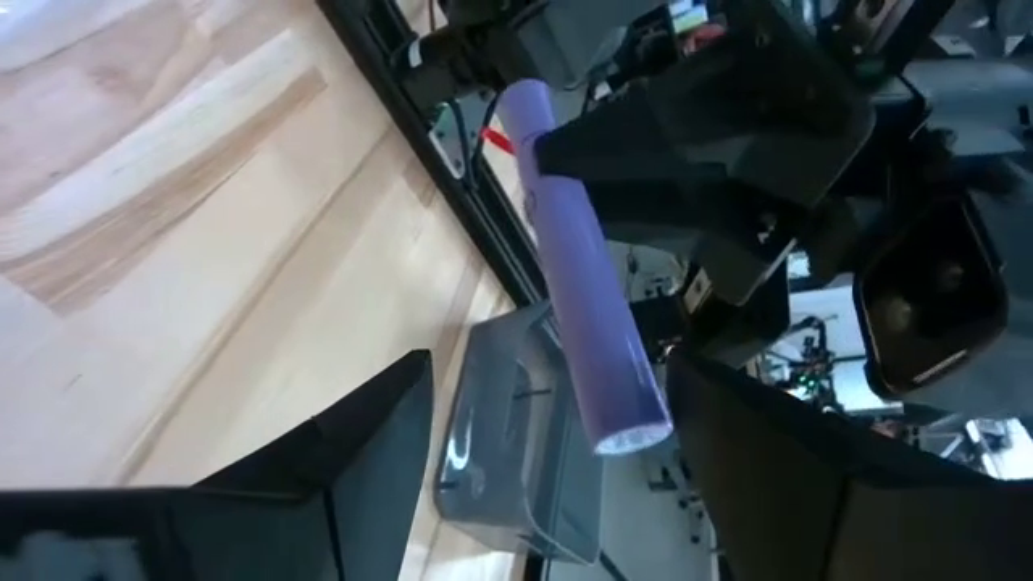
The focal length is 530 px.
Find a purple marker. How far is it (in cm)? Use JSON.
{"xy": [625, 417], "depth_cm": 10.6}
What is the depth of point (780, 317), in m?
0.196
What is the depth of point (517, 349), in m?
0.433
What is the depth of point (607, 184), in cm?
16.3
